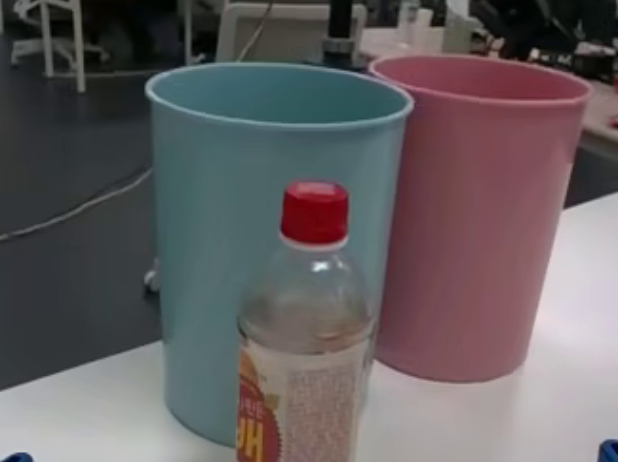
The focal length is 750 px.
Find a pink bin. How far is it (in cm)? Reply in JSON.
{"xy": [483, 210], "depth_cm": 51.2}
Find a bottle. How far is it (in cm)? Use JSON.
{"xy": [301, 388], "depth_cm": 35.4}
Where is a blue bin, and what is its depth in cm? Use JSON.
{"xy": [251, 217], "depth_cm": 41.4}
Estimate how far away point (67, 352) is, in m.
2.138
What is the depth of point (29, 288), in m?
2.474
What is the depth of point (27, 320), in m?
2.300
